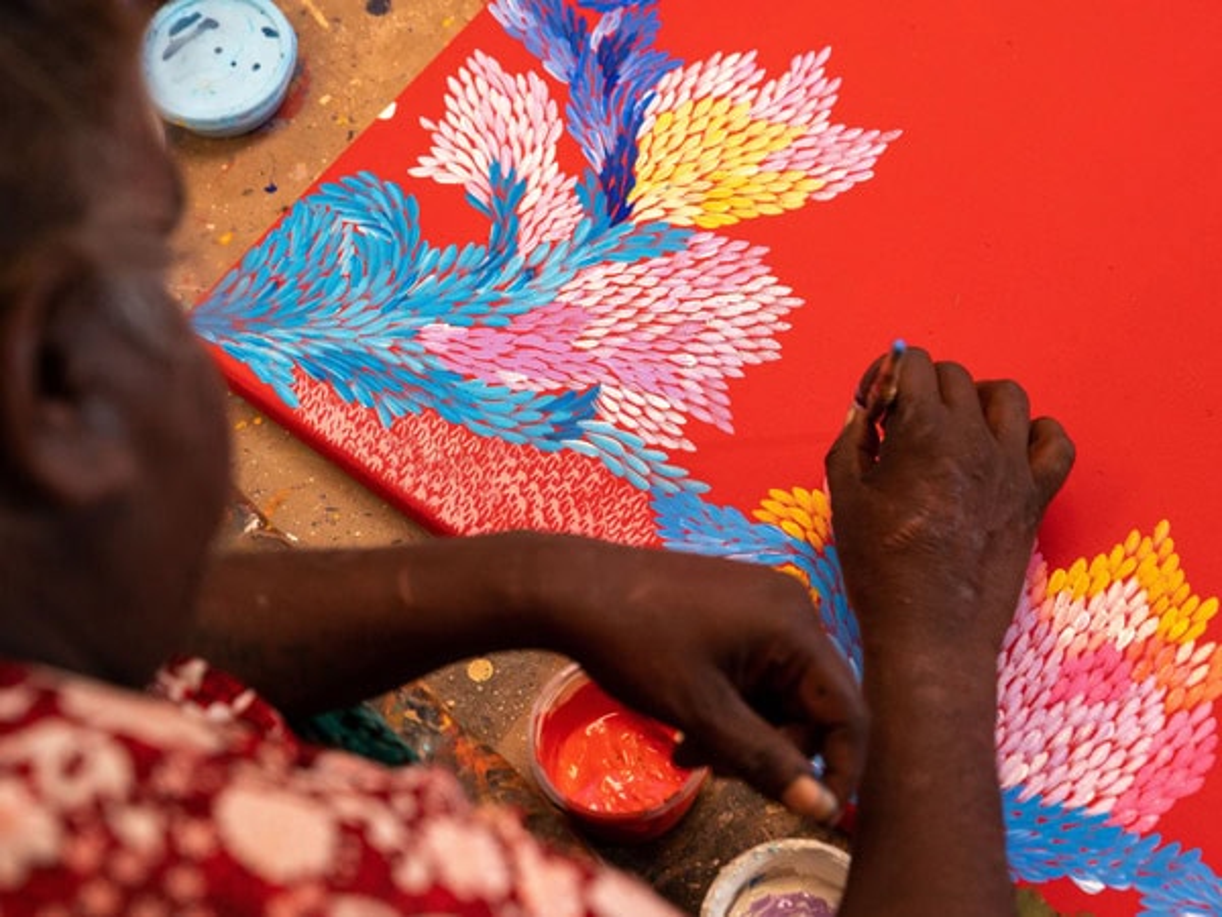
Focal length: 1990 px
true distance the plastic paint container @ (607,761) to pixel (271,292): 31.5 cm
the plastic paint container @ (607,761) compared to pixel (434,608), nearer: pixel (434,608)
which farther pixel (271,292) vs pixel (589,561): pixel (271,292)
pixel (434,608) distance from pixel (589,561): 6.3 cm
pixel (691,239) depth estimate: 95.9 cm
